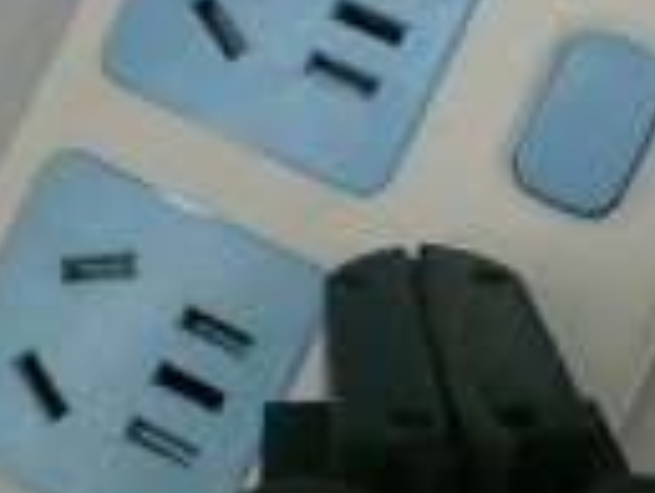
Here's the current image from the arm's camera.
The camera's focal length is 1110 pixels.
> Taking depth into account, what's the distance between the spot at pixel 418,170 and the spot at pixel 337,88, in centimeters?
1.2 centimeters
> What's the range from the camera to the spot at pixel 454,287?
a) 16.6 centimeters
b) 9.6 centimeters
b
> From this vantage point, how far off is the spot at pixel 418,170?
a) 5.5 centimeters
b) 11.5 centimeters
b
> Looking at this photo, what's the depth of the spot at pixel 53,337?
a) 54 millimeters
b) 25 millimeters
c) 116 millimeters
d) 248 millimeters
c
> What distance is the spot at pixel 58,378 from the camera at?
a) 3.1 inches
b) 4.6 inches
b
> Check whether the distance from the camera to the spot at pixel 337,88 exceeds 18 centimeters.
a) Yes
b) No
b
